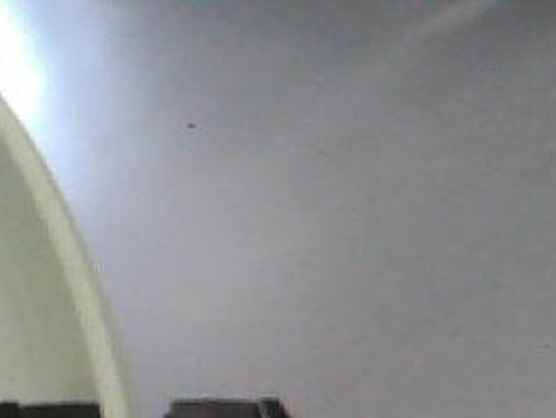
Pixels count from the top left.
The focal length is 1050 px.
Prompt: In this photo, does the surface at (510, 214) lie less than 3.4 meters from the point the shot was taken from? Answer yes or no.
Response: yes

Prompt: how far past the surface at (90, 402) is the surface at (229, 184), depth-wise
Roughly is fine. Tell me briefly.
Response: 1.9 meters.

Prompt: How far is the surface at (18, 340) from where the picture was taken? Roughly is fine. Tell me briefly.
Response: Somewhere near 0.2 meters.

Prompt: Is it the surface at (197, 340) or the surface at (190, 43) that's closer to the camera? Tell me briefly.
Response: The surface at (197, 340) is nearer.

